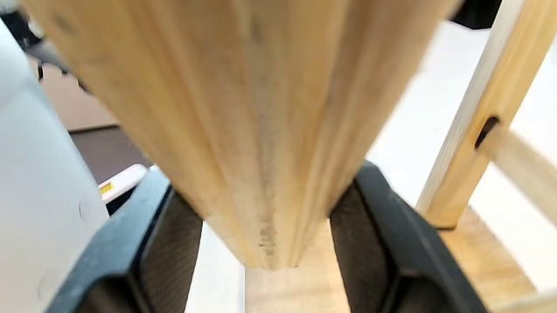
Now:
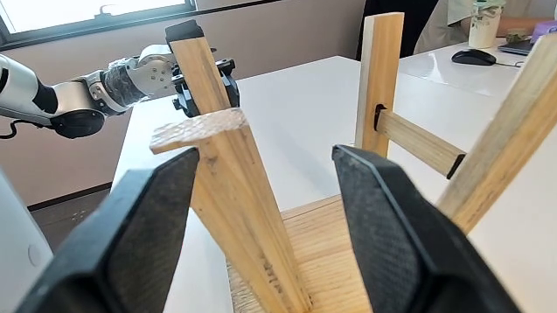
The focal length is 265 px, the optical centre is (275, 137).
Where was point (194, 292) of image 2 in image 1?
[237, 264]
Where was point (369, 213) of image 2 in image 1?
on the gripper
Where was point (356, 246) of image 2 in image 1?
on the gripper
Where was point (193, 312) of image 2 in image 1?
[234, 286]
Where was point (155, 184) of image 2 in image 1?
on the gripper
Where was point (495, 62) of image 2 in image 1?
out of view
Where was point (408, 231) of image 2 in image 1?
on the gripper
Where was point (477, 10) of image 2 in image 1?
out of view
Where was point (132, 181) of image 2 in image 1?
on the gripper
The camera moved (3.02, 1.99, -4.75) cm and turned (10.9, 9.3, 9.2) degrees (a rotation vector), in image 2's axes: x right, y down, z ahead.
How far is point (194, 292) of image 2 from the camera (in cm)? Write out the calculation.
Match in image 1: (237, 264)
Lens distortion: small
Without the rotation = (237, 264) rotated by (-10.9, -9.3, -9.2) degrees = (213, 348)
Disparity in y = 348 − 292 = 56 px
Pixels from centre = 348 − 137 = 211 px
Depth = (focal length × move down − pixels from centre × move ahead) ÷ disparity = (265 × 1.99 − 211 × (-4.75)) ÷ 56 = (527.35 − (-1002.25)) ÷ 56 = 1529.6 ÷ 56 = 27.3 cm
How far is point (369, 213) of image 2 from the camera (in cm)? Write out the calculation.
Match in image 1: it moves with the camera, so can't triangulate
Estimated depth ≈ 7.3 cm
